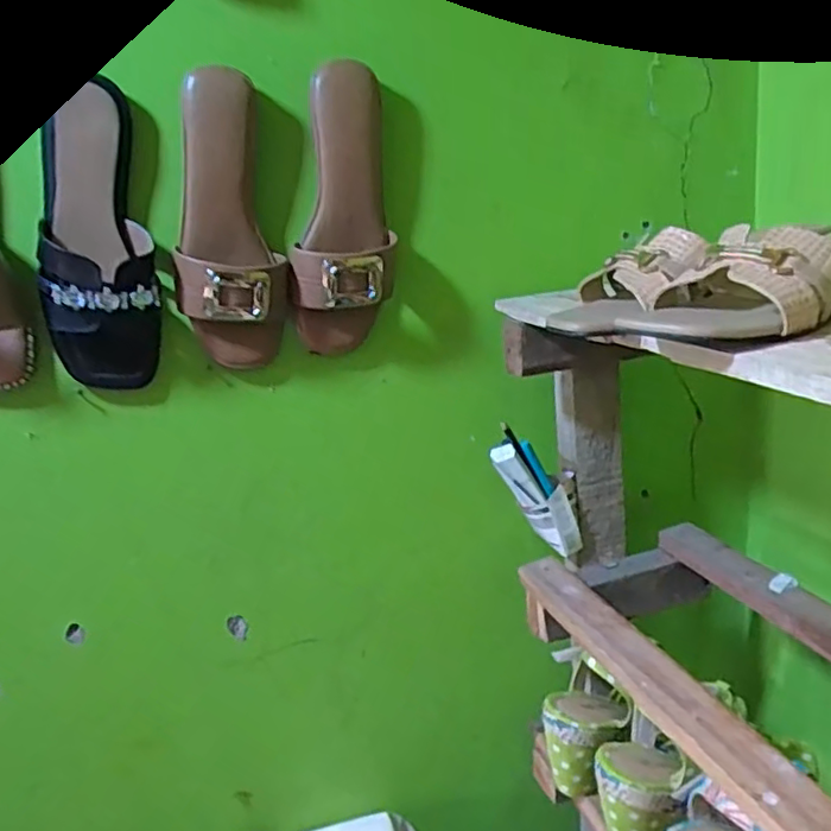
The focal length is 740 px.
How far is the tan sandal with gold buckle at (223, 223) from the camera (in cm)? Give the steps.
Edges: (230, 68), (230, 369)
Real size ≈ 26.0 cm
Size in pixels = 369 − 68 = 301 px
Distance = focal length × real size ÷ size in pixels = 740 × 26.0 ÷ 301 = 63.9 cm
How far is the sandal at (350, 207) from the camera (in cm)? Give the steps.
Edges: (362, 63), (328, 355)
Real size ≈ 26.3 cm
Size in pixels = √((362 − 328)² + (355 − 63)²) = 294 px
Distance = focal length × real size ÷ size in pixels = 740 × 26.3 ÷ 294 = 66.2 cm
